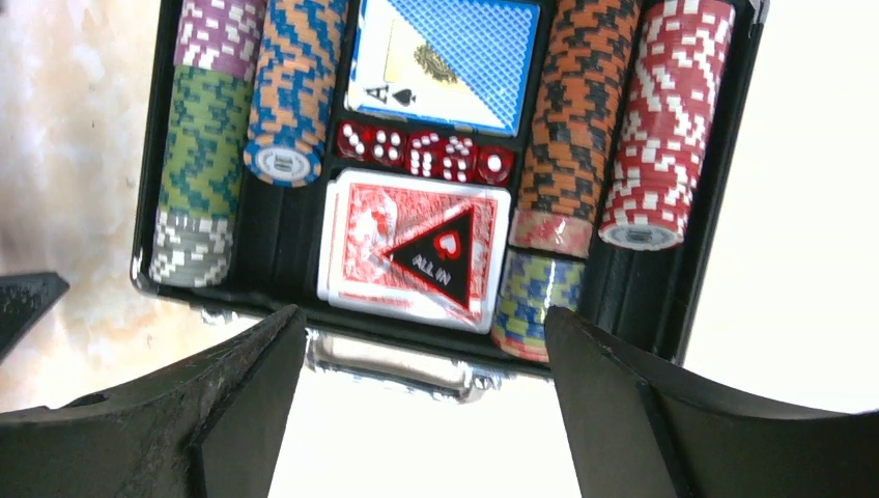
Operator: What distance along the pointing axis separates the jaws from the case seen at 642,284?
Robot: 6 cm
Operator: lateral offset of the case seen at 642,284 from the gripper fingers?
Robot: right 11 cm
